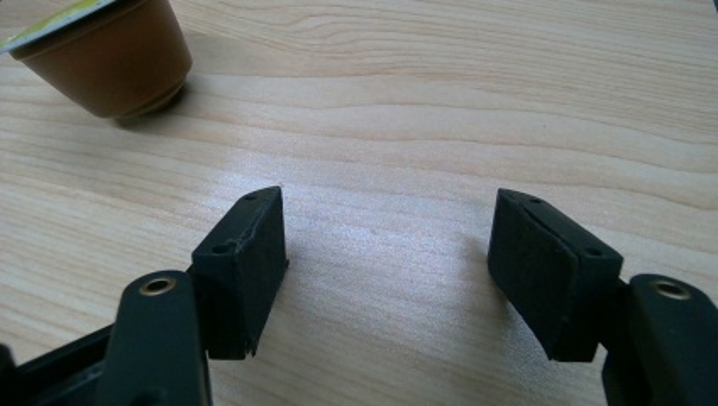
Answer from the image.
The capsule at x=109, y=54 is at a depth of 0.10 m.
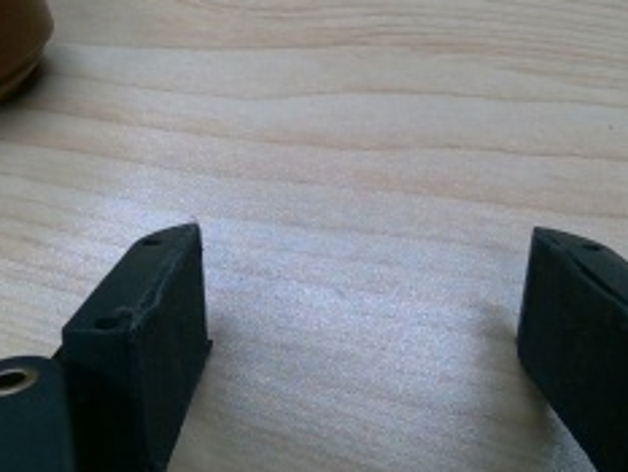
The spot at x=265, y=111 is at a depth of 0.14 m.
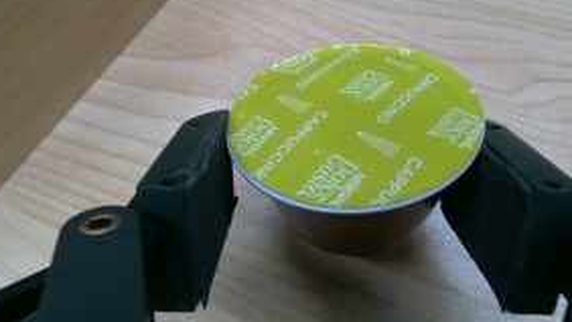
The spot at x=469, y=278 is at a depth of 0.11 m.
